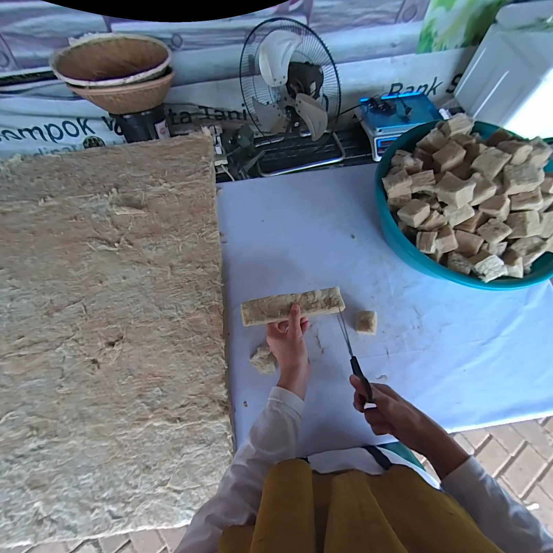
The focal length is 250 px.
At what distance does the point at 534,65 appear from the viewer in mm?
920

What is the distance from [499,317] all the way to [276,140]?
1.100 metres

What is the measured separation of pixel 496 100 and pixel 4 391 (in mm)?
1886

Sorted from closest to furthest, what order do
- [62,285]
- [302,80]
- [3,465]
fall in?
[3,465]
[62,285]
[302,80]

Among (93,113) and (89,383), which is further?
(93,113)

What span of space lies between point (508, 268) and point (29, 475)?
84.7 cm

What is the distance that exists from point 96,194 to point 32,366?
0.385 meters

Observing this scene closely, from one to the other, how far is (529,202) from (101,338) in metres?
0.770

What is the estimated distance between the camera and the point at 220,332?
1.589 ft

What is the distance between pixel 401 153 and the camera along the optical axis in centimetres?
49.4

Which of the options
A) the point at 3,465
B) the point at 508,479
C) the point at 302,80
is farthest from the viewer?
the point at 508,479

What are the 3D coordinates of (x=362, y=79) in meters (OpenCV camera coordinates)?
(0.442, -1.006, 1.294)

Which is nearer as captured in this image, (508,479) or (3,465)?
(3,465)

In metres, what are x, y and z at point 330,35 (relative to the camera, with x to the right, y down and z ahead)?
(0.246, -1.094, 1.150)

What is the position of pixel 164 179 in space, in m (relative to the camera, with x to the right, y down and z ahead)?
(-0.267, -0.231, 0.605)

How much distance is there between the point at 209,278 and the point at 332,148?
3.338 feet

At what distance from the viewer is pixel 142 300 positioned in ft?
1.667

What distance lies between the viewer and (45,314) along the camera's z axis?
0.504m

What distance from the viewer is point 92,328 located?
489 mm

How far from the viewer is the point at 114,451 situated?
1.390 feet

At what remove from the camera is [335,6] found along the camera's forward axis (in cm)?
107.0

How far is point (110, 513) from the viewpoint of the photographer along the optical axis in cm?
39.4

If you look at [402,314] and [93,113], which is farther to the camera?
[93,113]
